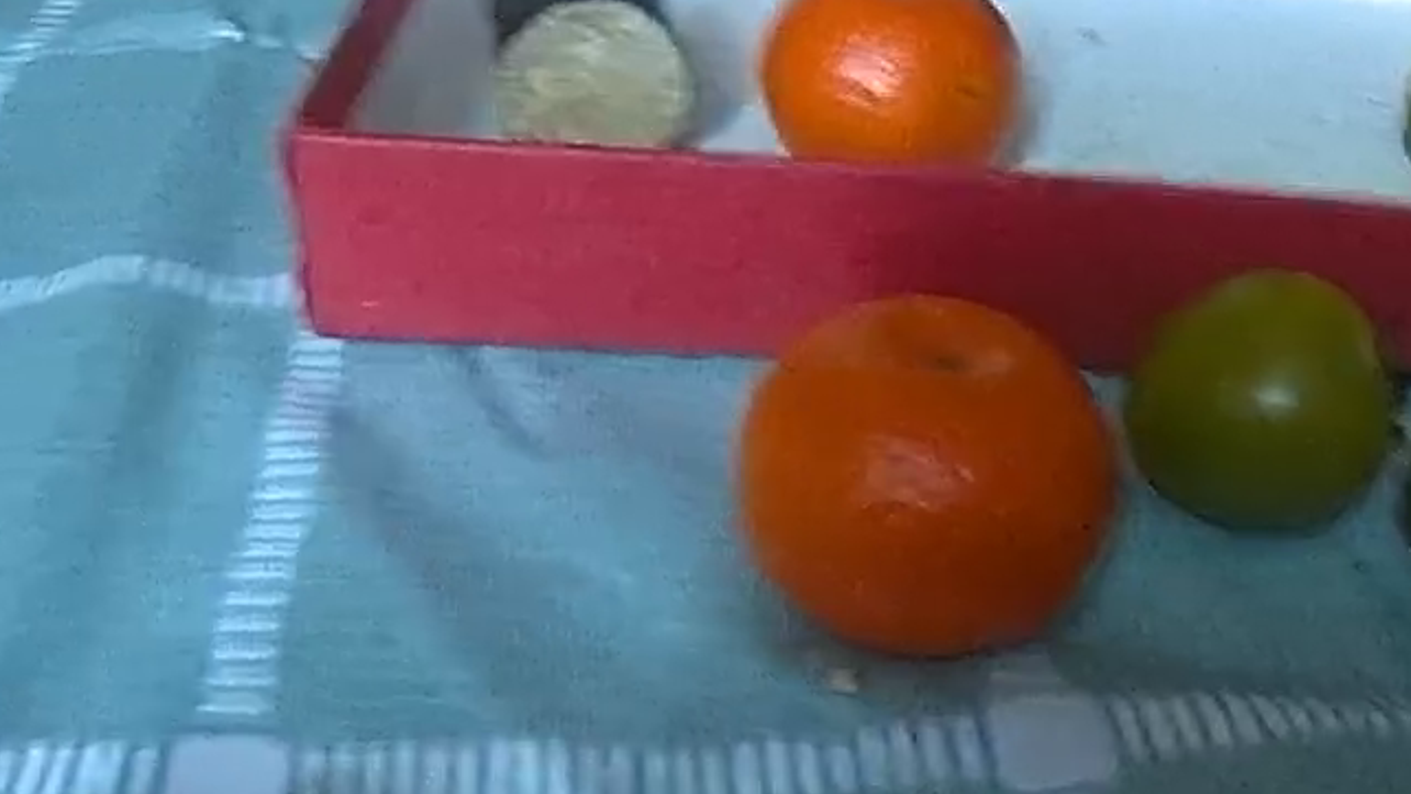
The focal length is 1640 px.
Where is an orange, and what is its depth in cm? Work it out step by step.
Position in the image: (926, 462)
Opposite edges: (739, 476), (1115, 476)
Size in pixels = 1115 − 739 = 376 px
Real size ≈ 4.2 cm
Depth = focal length × real size ÷ size in pixels = 1640 × 4.2 ÷ 376 = 18.3 cm
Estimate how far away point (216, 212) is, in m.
0.267
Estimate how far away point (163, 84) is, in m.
0.310
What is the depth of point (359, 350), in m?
0.233
